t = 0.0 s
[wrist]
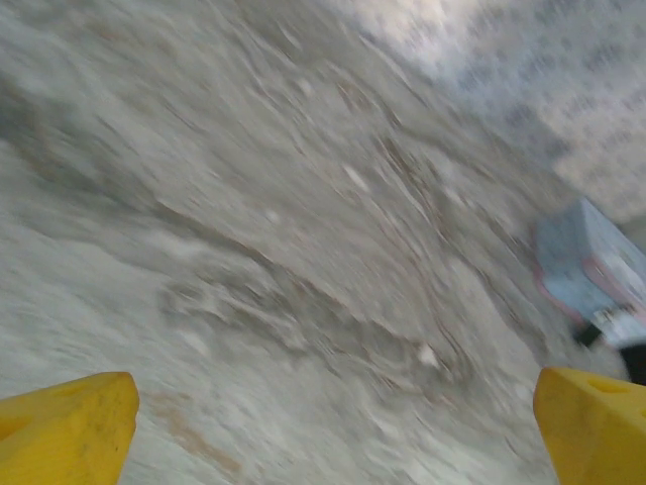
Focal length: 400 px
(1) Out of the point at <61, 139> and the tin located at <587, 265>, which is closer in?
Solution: the point at <61, 139>
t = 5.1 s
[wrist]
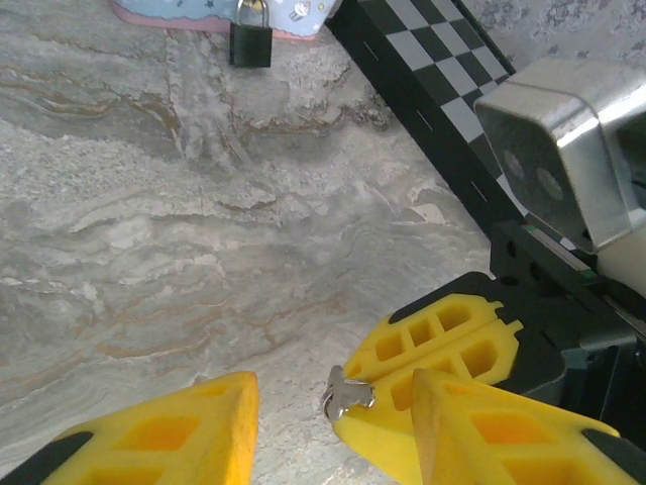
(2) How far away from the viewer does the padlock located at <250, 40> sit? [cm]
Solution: I'd estimate 28.8 centimetres.
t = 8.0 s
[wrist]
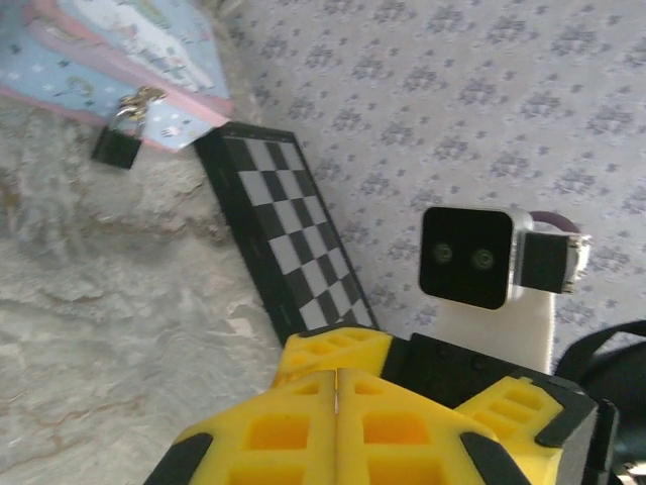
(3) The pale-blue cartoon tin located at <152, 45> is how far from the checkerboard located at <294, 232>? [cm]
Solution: Around 23.5 centimetres.
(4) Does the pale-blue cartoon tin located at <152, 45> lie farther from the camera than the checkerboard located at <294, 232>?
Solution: No
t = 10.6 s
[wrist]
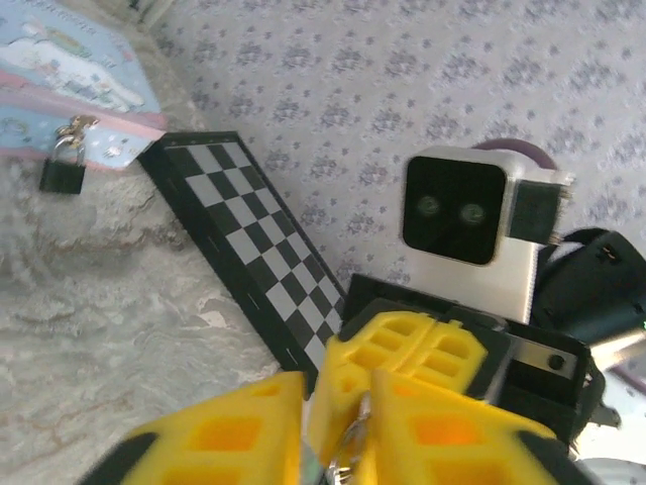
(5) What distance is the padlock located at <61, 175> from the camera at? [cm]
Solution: Estimated at 33.9 centimetres.
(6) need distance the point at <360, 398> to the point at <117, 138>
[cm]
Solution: Just about 37.1 centimetres.
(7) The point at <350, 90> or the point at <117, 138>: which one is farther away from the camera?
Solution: Probably the point at <350, 90>.
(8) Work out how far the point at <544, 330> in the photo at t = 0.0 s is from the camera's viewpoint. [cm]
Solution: Roughly 47.1 centimetres.
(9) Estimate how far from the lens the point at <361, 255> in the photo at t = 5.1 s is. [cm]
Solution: Approximately 28.5 centimetres.
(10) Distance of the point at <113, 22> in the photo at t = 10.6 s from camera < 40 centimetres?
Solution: No
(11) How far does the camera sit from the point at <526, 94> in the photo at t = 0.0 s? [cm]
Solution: Close to 62.2 centimetres.
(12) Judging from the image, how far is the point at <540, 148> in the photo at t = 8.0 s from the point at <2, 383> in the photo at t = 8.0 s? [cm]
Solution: Best guess: 61.7 centimetres.
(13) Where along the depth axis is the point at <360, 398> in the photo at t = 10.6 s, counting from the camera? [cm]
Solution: Close to 10.5 centimetres.
